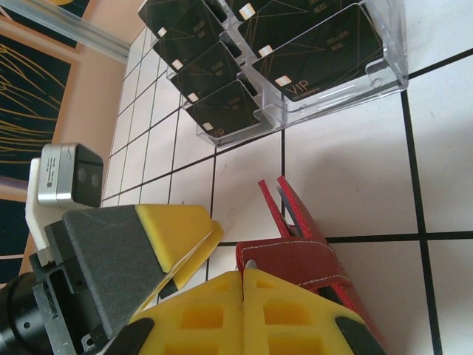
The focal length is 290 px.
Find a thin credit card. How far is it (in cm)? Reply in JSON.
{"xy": [330, 55], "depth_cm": 19.6}
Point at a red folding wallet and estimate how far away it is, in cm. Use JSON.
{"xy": [304, 262], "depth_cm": 12.2}
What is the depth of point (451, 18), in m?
0.172
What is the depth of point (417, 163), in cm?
16.9
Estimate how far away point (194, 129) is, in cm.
38.3
